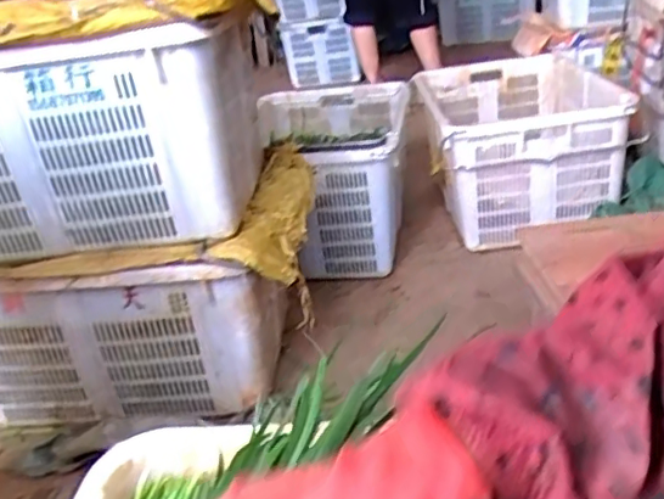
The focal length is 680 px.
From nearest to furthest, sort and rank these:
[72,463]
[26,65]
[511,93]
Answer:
1. [26,65]
2. [72,463]
3. [511,93]

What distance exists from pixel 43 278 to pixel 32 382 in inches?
9.43

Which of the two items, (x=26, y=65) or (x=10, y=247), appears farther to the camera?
(x=10, y=247)

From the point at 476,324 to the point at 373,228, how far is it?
320mm

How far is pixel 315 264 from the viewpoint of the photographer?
5.504 ft

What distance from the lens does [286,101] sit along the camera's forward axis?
2067 millimetres

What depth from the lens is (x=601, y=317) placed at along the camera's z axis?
0.325 meters

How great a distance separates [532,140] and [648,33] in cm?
47.0

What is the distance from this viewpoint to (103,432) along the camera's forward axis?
108.3 cm

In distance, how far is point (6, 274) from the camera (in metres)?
1.098

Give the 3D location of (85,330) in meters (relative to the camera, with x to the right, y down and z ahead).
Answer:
(-0.410, 0.135, 1.140)

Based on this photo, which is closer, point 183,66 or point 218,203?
point 183,66

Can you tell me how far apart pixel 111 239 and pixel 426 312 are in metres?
0.688

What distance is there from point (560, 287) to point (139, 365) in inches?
27.79

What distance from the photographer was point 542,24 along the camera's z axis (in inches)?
91.11

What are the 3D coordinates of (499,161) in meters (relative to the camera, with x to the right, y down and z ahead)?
(0.381, -0.201, 1.561)

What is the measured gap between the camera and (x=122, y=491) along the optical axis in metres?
0.662

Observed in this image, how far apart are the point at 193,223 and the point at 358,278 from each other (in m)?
0.645

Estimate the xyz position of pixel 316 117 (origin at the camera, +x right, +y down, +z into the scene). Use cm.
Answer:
(-4.5, -38.9, 201.6)

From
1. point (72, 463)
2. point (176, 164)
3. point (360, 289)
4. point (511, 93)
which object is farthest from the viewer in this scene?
point (511, 93)

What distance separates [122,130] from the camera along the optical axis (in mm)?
1012

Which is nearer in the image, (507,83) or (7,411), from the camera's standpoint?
(7,411)

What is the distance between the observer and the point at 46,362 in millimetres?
1186
